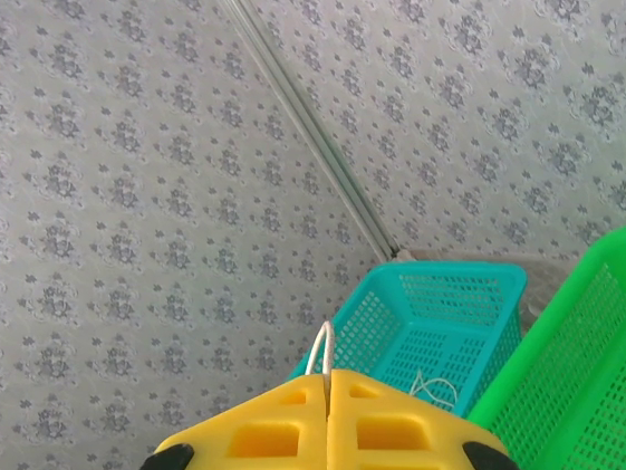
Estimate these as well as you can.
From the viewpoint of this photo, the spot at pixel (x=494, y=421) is 16 inches away.
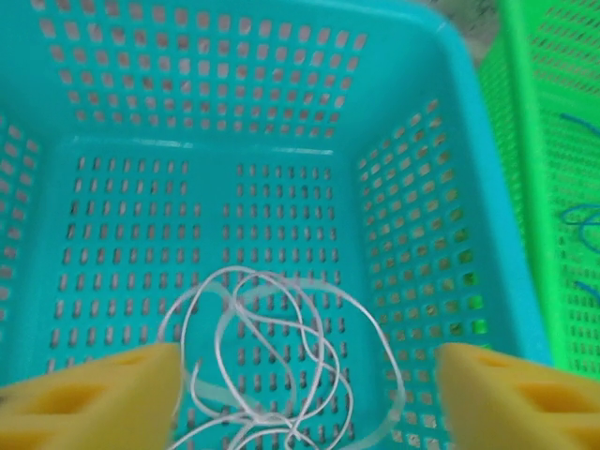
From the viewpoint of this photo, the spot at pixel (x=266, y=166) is 10 inches away.
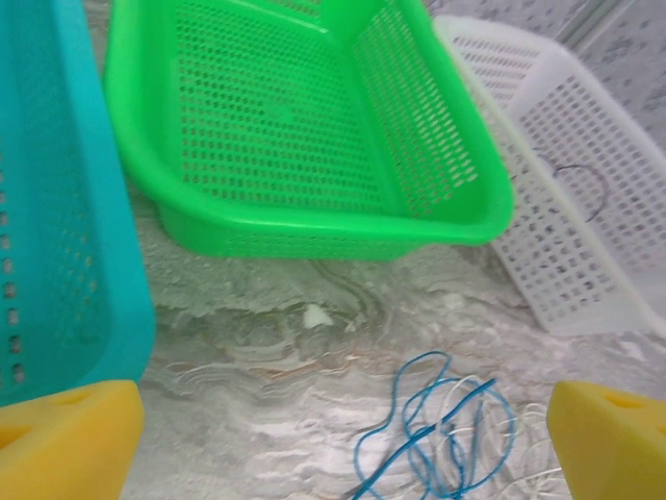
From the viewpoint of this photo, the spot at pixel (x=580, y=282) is 13 inches away.
